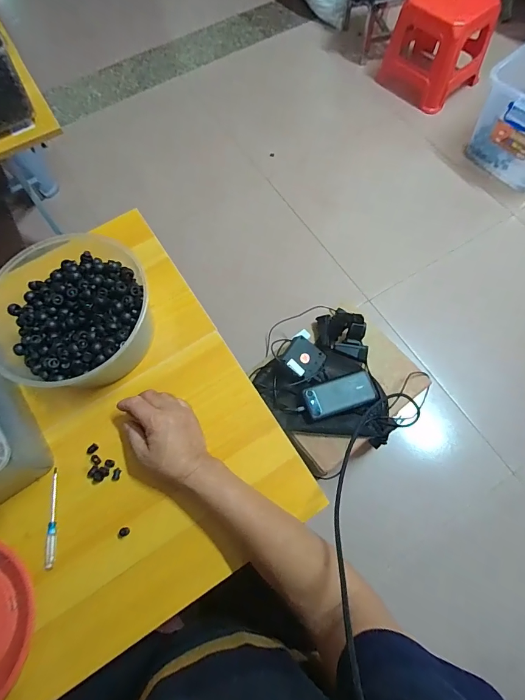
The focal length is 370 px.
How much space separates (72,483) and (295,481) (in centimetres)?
30.1

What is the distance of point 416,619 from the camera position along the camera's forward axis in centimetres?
89.0

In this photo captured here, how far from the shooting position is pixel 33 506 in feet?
1.637

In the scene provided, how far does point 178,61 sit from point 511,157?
1.556 m

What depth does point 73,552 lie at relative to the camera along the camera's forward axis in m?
0.475

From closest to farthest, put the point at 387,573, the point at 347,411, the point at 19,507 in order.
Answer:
the point at 19,507 → the point at 347,411 → the point at 387,573

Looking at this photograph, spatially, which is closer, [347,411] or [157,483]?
[157,483]

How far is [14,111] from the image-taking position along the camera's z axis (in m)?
0.780

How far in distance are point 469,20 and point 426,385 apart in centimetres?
133.3

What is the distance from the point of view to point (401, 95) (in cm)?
164.1

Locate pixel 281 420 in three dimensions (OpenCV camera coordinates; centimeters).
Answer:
(4.0, 14.6, 77.6)

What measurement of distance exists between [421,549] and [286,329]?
671 mm

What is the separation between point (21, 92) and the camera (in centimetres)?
77.0

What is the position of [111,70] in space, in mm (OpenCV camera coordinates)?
(-712, -1317, 1756)

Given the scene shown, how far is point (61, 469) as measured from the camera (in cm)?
51.4

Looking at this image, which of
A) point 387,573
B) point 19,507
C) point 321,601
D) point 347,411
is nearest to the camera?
point 321,601

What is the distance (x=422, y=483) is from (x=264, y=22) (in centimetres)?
232.1

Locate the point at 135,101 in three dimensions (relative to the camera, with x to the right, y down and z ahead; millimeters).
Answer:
(-562, -1098, 1650)

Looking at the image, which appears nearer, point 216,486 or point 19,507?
point 216,486

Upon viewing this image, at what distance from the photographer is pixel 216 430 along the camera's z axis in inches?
20.85

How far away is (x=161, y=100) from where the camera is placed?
1.631m

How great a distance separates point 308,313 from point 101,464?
69.9 centimetres

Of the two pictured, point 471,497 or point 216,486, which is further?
point 471,497
